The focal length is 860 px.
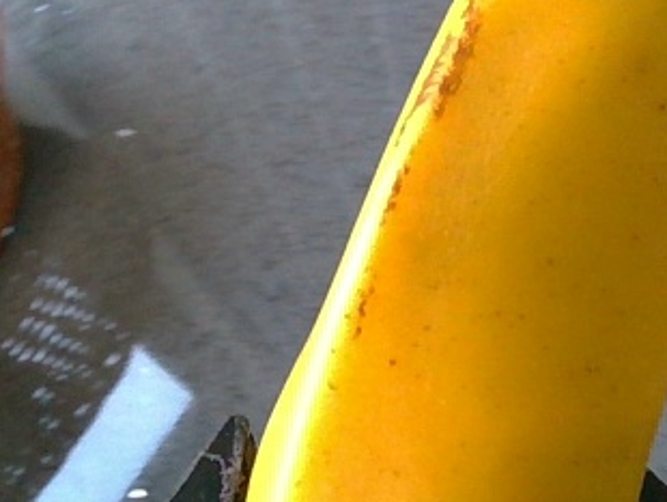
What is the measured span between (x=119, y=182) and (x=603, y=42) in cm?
32.2

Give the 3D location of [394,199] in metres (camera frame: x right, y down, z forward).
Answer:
(0.005, -0.004, 0.069)

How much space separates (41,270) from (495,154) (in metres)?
0.315

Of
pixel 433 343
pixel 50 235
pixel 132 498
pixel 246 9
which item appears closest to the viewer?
pixel 433 343

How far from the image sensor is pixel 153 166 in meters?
0.369

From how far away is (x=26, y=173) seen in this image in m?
0.386

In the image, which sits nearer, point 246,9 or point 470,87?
point 470,87

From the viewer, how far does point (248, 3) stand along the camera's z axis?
0.411 meters

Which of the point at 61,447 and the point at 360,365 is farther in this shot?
the point at 61,447

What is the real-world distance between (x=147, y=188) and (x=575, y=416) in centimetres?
31.3

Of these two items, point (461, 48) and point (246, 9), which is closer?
point (461, 48)

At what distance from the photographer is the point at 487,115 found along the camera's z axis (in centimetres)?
6.8

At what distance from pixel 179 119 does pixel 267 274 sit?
9.8 centimetres

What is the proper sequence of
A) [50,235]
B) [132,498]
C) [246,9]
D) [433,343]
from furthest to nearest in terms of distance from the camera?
[246,9] → [50,235] → [132,498] → [433,343]

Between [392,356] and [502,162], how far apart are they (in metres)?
0.017

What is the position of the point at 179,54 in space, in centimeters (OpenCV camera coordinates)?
(-7.2, -9.2, 40.4)

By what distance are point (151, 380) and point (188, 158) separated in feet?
0.334

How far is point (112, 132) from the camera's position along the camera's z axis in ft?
1.269

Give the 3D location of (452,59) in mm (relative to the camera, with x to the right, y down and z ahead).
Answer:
(10, -16, 70)

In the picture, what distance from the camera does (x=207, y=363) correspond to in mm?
310

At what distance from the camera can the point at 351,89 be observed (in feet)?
1.193

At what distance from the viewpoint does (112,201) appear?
1.194 ft

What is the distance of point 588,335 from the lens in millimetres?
68
